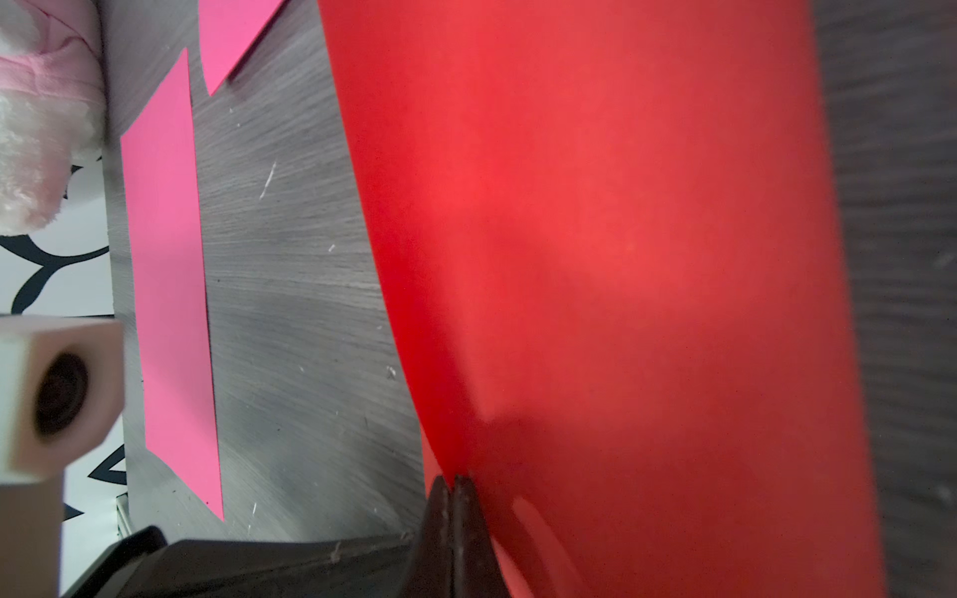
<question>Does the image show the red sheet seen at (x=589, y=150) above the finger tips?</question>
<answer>yes</answer>
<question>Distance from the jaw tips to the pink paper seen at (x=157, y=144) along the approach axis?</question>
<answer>21.9 centimeters</answer>
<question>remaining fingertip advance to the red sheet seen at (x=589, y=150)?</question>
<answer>1.2 centimeters</answer>
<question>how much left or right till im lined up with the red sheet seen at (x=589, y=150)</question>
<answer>right: 2.6 centimeters</answer>
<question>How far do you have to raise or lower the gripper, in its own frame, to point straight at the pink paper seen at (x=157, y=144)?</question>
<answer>up: 7.5 centimeters</answer>
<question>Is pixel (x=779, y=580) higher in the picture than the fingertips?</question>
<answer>no</answer>
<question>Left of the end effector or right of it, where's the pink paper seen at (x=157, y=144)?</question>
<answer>left</answer>
